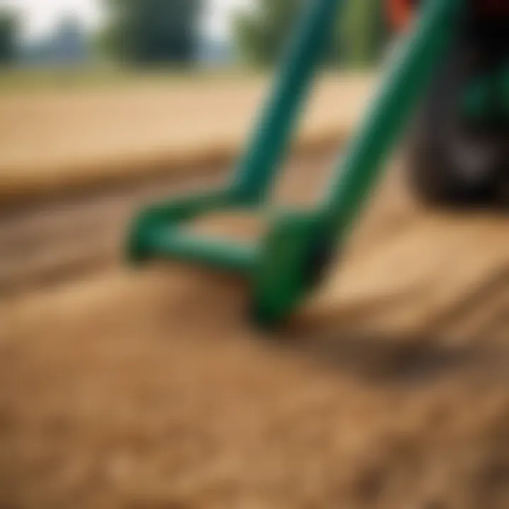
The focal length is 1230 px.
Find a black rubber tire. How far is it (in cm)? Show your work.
Pixel: (450, 141)
Edges: (446, 55), (457, 205)
Apparent size = √((457 - 446)² + (205 - 55)²) = 150 px
Actual size ≈ 60.7 cm
Depth = focal length × actual size / apparent size = 1230 × 60.7 / 150 = 497.7 cm
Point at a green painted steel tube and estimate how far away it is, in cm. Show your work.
Pixel: (203, 250)
Edges: (147, 240), (256, 260)
Apparent size = √((256 - 147)² + (260 - 240)²) = 111 px
Actual size ≈ 36.4 cm
Depth = focal length × actual size / apparent size = 1230 × 36.4 / 111 = 403.4 cm
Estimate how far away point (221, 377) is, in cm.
346.3
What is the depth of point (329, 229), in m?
3.825
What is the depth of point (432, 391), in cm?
335.5
